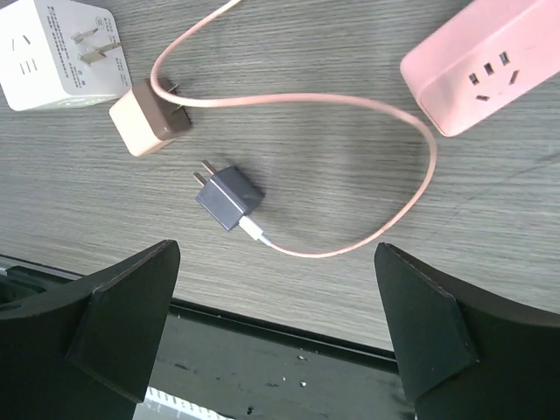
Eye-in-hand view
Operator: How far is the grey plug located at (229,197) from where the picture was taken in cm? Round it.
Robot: Approximately 23 cm.
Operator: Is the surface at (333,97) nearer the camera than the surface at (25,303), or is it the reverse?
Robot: The surface at (25,303).
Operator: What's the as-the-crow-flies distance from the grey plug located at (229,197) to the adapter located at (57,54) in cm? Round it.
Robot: Approximately 14 cm.
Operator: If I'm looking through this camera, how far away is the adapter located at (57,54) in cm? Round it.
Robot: Approximately 21 cm.
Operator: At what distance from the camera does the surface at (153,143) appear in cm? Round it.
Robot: Approximately 24 cm.
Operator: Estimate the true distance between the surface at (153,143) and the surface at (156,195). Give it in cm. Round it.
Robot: Approximately 6 cm.
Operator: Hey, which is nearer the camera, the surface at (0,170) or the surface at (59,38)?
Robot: The surface at (59,38).
